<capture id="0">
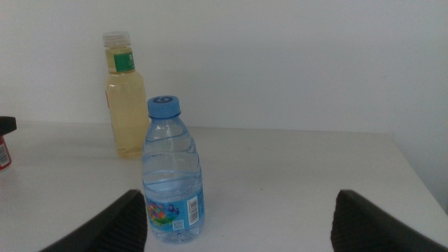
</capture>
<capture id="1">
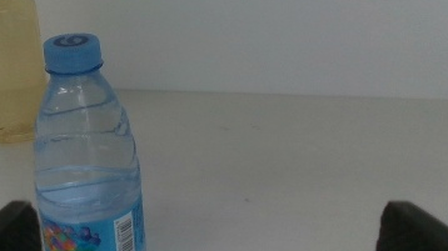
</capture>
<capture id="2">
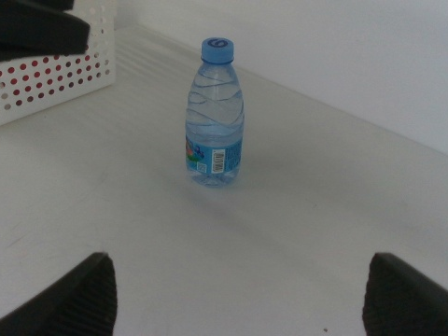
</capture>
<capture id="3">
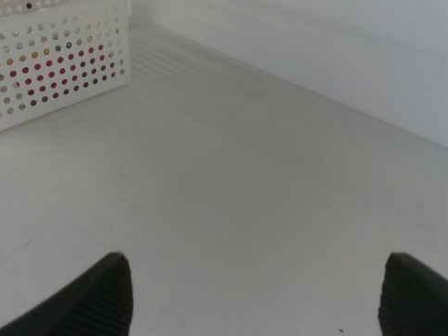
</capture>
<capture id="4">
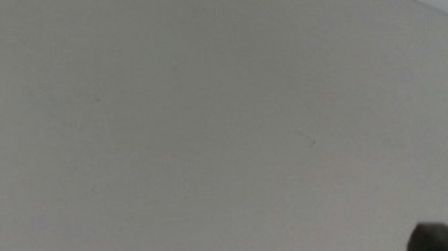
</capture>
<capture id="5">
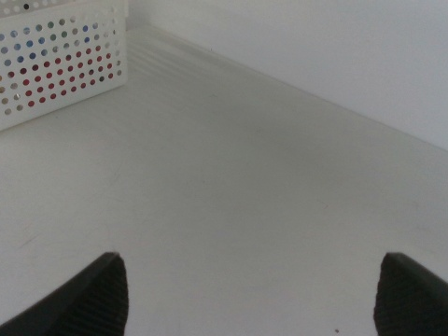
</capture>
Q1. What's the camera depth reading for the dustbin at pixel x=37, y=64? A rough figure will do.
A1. About 544 millimetres.

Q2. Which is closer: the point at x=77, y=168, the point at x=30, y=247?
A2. The point at x=30, y=247 is nearer the lens.

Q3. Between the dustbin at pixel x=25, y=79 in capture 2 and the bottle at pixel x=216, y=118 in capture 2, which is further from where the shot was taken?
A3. Looks like the dustbin.

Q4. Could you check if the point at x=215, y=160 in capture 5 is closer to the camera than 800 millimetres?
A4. yes

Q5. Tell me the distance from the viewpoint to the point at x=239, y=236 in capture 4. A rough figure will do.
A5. It's 425 millimetres away.

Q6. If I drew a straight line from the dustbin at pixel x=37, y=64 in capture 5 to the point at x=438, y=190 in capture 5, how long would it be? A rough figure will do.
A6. I'd say 522 millimetres.

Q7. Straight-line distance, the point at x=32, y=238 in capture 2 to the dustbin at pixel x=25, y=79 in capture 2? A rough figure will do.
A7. ~233 millimetres

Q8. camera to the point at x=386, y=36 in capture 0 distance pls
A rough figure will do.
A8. I'd say 547 millimetres.

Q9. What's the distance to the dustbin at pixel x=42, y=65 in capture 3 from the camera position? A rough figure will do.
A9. 548 millimetres from the camera.

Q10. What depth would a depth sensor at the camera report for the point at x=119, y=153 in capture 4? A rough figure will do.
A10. 462 millimetres or so.

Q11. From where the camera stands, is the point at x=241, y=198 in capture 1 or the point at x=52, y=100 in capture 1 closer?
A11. The point at x=52, y=100 in capture 1, I think.

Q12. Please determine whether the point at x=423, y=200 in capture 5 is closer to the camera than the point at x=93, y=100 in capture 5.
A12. yes

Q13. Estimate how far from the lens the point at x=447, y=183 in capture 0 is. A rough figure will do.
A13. The depth is 634 millimetres.

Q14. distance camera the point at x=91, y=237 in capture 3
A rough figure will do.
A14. Around 432 millimetres.

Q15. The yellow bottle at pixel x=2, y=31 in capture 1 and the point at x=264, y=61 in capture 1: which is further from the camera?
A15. The more distant is the point at x=264, y=61 in capture 1.

